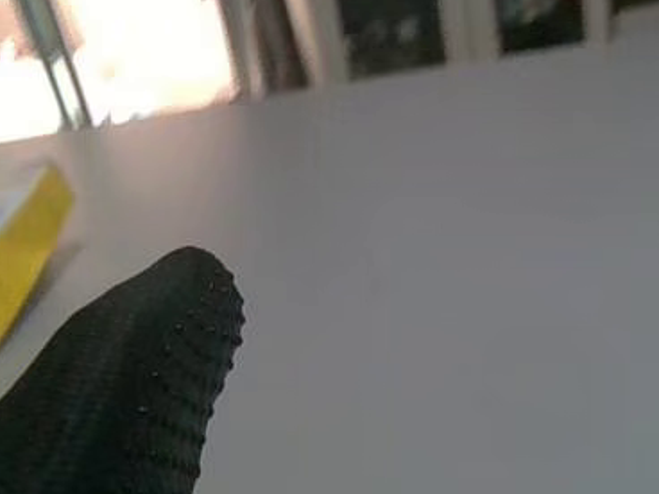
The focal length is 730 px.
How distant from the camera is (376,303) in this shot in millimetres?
371

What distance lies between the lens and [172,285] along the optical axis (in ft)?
0.29

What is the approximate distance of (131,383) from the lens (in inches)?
2.84

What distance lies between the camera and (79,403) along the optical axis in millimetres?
68

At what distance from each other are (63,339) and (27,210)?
0.45m

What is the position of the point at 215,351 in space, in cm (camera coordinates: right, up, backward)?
(-1.4, -1.3, -9.5)

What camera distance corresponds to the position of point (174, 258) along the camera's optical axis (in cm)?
9.8

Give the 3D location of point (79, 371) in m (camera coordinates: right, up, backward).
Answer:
(-0.024, -0.012, -0.072)

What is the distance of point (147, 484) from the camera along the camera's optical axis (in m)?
0.07

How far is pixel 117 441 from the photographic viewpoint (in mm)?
69

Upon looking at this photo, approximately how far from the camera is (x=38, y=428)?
66 mm

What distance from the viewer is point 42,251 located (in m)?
0.50

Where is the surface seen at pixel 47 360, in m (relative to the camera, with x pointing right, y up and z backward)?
(-0.028, -0.011, -0.075)
